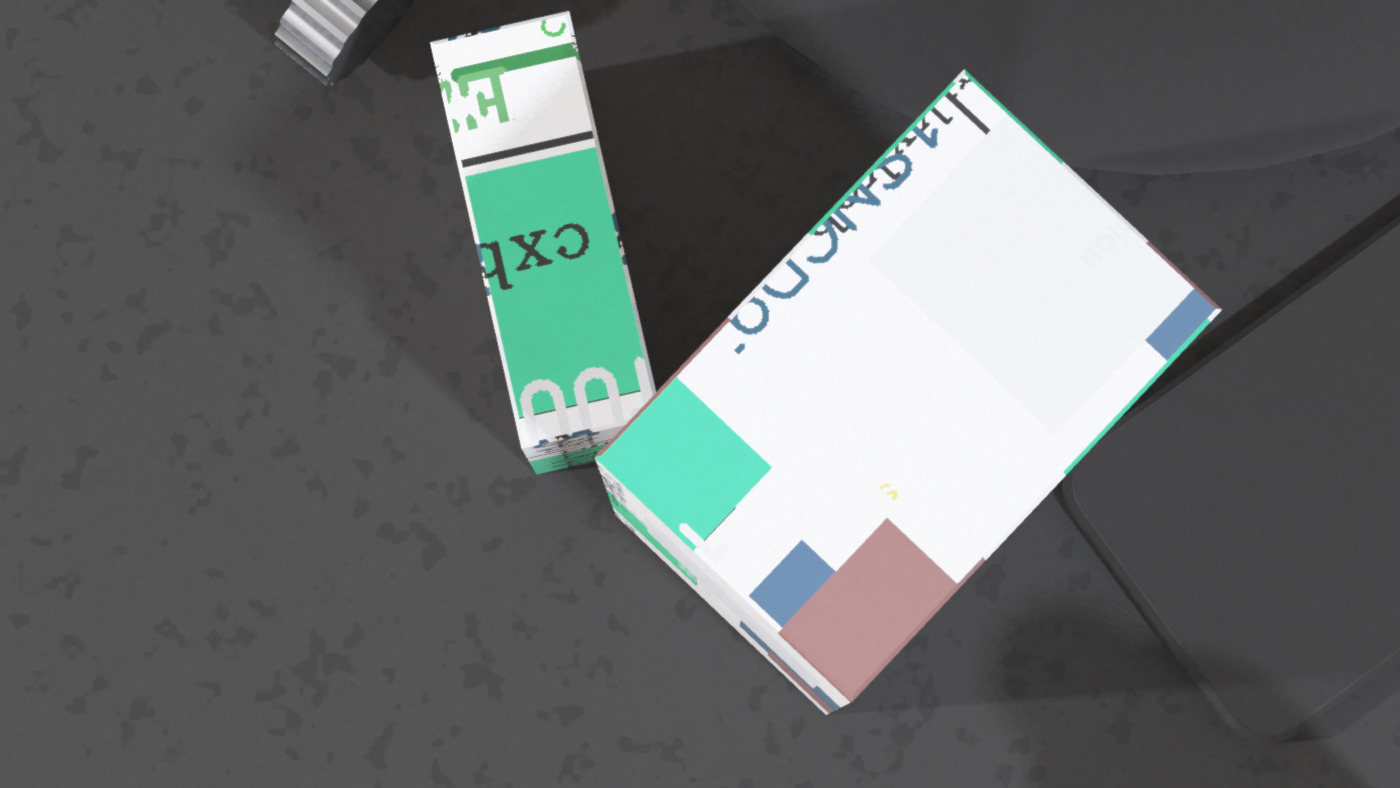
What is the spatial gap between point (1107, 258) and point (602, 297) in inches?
5.08

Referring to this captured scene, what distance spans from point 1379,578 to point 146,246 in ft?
0.899

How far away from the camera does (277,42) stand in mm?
865

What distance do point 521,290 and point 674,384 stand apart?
3.95 inches

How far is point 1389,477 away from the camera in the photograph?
2.848ft

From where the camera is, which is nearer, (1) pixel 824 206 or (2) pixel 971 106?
(2) pixel 971 106

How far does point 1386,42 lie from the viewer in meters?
0.870

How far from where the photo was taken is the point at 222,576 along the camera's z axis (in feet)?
2.870

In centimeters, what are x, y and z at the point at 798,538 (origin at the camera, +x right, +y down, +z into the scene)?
(1.7, 2.5, 71.3)

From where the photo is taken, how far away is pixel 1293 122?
2.841 feet

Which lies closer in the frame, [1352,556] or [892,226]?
[892,226]

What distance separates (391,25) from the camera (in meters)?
0.880

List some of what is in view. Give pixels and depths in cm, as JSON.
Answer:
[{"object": "box", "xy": [899, 394], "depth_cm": 71.5}]

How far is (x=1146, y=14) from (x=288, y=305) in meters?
0.195

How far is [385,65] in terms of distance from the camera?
885mm

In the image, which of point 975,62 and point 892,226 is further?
point 975,62

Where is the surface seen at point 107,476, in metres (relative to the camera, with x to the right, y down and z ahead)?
(-0.127, 0.018, 0.877)

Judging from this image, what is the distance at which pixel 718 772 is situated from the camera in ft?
2.857
